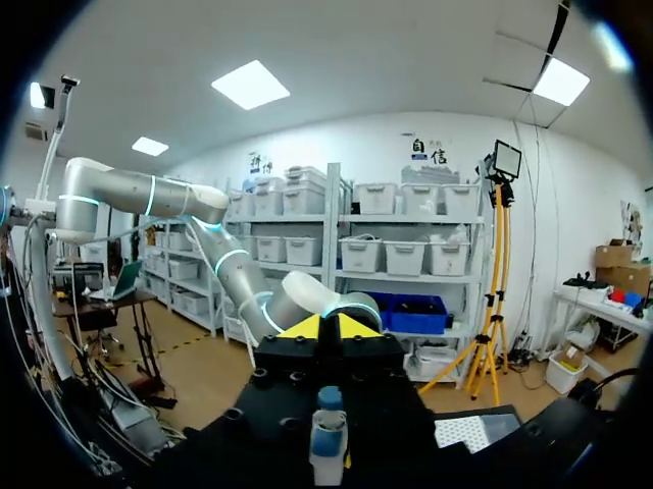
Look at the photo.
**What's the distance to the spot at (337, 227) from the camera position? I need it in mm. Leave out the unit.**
1626

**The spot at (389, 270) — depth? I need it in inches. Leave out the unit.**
56.2

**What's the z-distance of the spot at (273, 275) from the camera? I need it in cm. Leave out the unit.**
232.0

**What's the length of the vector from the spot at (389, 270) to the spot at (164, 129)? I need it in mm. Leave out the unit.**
3402

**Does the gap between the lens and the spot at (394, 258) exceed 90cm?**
yes

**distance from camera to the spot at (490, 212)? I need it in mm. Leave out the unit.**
1168

